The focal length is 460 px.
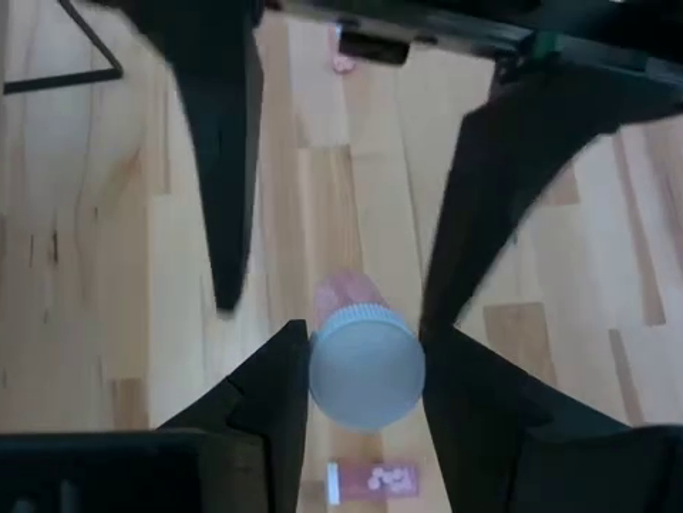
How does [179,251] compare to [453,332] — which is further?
[179,251]

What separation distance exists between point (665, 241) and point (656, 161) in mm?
67

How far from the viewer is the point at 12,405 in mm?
347

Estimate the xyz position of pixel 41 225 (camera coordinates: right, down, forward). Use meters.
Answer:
(-0.257, -0.026, 0.380)

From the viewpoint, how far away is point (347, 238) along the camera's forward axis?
0.374 meters

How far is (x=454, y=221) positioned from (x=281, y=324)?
257 mm

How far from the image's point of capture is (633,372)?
348mm

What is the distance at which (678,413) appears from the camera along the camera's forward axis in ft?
1.119

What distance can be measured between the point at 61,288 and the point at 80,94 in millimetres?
178

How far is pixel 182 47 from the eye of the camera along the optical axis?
0.094 meters

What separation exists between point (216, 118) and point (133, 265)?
1.014ft

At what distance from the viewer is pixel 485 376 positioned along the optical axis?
0.076m

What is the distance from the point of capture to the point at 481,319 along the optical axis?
358mm

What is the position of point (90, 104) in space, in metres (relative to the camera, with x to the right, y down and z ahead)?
(-0.227, -0.137, 0.404)

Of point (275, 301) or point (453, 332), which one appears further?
point (275, 301)

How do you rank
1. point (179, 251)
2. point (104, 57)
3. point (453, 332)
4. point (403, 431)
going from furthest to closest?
point (104, 57) → point (179, 251) → point (403, 431) → point (453, 332)

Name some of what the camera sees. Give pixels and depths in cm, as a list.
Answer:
- pink bottle (366, 366): 9.9 cm

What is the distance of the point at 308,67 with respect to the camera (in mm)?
408
